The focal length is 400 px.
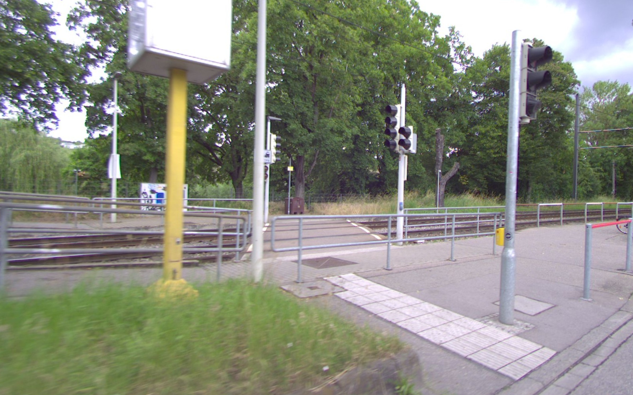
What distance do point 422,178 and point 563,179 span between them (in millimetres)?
19258

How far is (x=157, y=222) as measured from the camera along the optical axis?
48.6 feet

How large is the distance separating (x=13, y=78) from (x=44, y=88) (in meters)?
0.96

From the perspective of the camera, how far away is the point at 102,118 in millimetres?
19461

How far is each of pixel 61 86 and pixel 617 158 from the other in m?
51.0

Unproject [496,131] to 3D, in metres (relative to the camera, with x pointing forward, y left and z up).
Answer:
(29.99, -14.02, 4.96)

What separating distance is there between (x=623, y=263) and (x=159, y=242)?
10.9 meters

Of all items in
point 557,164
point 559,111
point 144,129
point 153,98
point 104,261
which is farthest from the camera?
point 557,164

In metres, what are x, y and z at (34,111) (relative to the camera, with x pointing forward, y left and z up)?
(18.57, 12.74, 3.77)

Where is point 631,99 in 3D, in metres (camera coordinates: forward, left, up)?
(47.05, -39.16, 11.69)

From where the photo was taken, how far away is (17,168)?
1910 inches

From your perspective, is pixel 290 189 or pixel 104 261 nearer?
pixel 104 261

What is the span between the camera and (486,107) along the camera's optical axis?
109ft

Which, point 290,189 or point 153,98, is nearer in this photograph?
point 153,98

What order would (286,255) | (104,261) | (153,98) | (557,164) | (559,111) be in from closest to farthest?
(104,261) < (286,255) < (153,98) < (559,111) < (557,164)

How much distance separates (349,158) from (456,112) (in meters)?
10.6

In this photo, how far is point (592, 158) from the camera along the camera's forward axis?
47601 mm

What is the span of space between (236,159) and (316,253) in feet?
64.3

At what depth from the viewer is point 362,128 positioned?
2639 centimetres

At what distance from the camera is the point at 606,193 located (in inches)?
1925

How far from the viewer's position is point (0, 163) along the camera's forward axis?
48.9 metres

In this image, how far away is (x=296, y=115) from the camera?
73.9 ft

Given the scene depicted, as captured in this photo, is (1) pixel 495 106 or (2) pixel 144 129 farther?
(1) pixel 495 106
